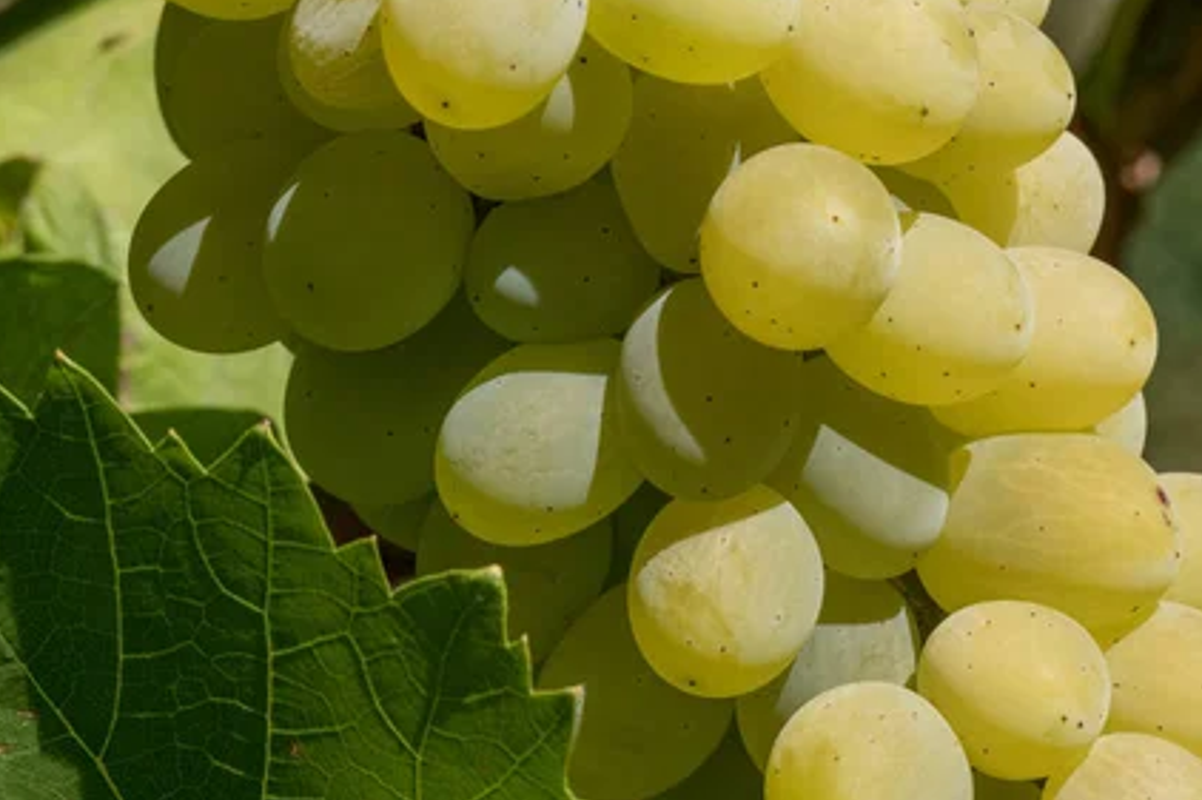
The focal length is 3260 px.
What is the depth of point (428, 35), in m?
0.272
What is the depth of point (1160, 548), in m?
0.284
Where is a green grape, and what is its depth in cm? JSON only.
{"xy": [1055, 530], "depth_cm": 28.4}
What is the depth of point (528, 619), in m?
0.294
